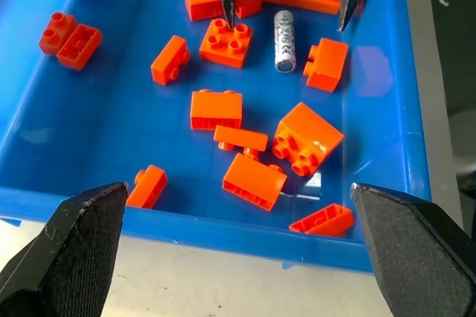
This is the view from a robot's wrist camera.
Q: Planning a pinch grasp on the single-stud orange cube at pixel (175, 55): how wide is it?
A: 1.5 cm
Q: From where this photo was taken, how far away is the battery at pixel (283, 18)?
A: 22.1 cm
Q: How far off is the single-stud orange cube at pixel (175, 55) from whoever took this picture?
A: 20.7 cm
